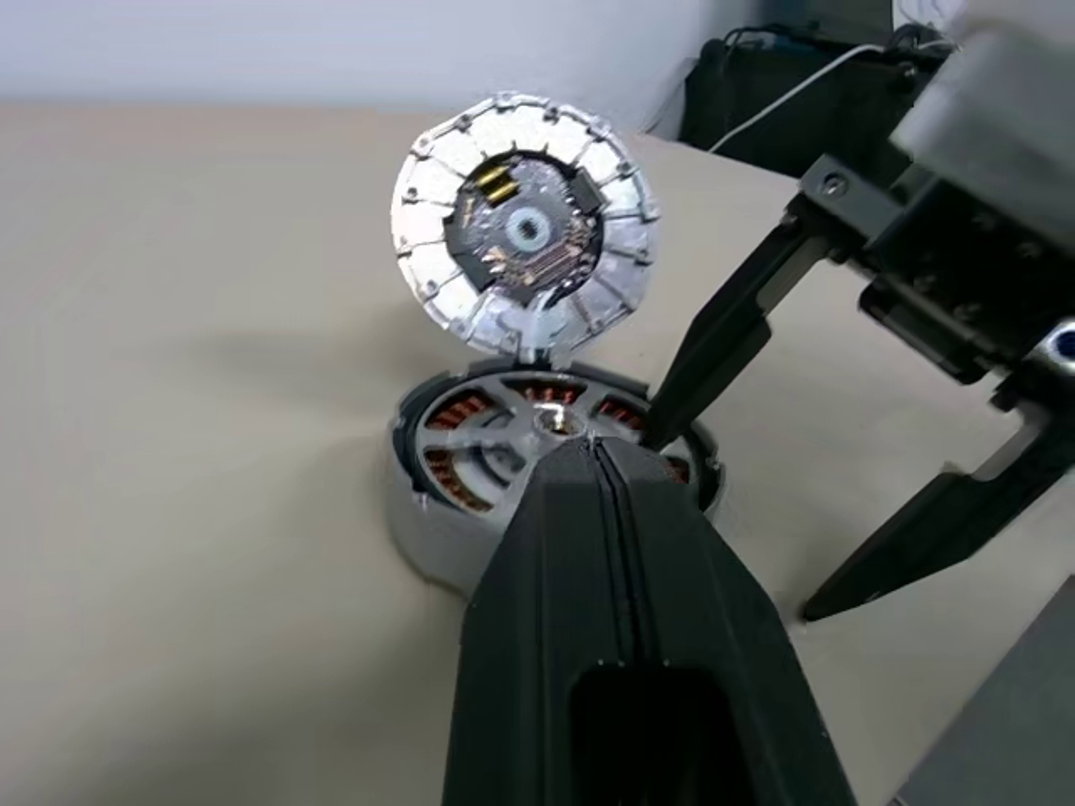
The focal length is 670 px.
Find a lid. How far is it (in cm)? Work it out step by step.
Position in the image: (524, 210)
Edges: (462, 112), (585, 342)
Span in the image = √((585 - 462)² + (342 - 112)²) = 261 px
True span ≈ 8.2 cm
Distance = focal length × true span / span in the image = 670 × 8.2 / 261 = 21.0 cm
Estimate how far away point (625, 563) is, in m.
0.07
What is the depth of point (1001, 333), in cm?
13.7
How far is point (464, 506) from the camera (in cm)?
16.7
